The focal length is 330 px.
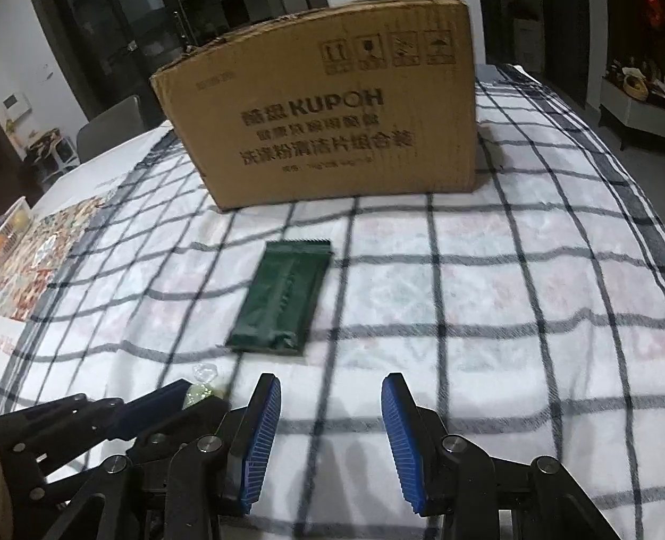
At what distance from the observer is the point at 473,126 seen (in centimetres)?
19.6

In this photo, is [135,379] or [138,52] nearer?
[135,379]

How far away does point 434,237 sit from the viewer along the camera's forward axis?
0.721 feet

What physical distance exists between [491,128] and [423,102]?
0.170 m

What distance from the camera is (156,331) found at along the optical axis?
223 mm

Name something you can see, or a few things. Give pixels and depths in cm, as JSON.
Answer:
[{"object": "cardboard box", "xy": [326, 103], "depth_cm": 20.4}]

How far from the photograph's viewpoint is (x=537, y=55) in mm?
2236

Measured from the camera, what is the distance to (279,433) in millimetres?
154

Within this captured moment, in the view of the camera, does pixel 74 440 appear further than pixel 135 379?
No

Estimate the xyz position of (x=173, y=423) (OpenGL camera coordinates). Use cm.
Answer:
(-7.2, -6.8, -12.4)

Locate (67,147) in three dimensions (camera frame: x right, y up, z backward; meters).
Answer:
(-1.773, 0.870, -1.554)

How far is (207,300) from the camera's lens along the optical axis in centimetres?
23.1

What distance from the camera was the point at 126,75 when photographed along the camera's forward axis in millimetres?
1359

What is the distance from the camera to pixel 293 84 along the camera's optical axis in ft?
0.639

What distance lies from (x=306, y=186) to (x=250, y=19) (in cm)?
382.8

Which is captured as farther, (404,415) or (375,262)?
(375,262)

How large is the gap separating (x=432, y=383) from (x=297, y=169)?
0.188 meters

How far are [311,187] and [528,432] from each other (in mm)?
233
